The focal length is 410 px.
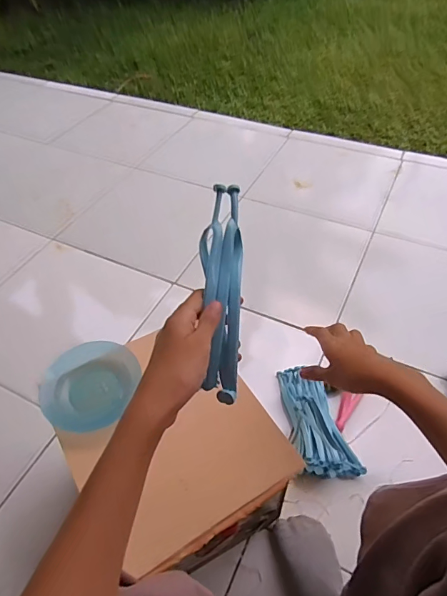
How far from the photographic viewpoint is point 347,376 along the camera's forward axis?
0.406 m

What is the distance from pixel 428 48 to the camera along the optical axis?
2.298 m

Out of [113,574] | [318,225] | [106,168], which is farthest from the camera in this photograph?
[106,168]

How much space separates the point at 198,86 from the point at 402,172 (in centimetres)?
132.1

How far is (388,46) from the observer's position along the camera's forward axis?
2341 mm

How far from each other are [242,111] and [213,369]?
6.221 feet

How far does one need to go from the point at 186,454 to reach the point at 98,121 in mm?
1353

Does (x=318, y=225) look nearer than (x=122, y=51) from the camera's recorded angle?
Yes

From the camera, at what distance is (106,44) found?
2.421m

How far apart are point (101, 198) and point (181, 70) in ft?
4.494

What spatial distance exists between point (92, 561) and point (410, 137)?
2.042 meters

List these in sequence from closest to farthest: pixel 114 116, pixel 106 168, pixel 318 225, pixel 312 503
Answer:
1. pixel 312 503
2. pixel 318 225
3. pixel 106 168
4. pixel 114 116

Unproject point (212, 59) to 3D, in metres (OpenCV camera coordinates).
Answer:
(-0.062, -1.337, 2.285)

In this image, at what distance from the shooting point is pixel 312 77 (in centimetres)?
215.6

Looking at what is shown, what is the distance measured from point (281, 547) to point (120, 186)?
1.051m

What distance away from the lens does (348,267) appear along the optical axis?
3.643 feet

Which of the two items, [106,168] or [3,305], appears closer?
[3,305]

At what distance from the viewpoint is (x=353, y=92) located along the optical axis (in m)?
2.014

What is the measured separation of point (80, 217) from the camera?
3.781ft

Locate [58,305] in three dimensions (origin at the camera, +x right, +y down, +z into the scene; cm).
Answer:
(-42.6, 1.9, 104.9)

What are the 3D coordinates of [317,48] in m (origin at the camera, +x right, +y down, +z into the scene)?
(0.556, -1.473, 2.409)

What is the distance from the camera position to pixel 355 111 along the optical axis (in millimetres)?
1954

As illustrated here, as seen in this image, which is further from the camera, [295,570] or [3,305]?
[3,305]
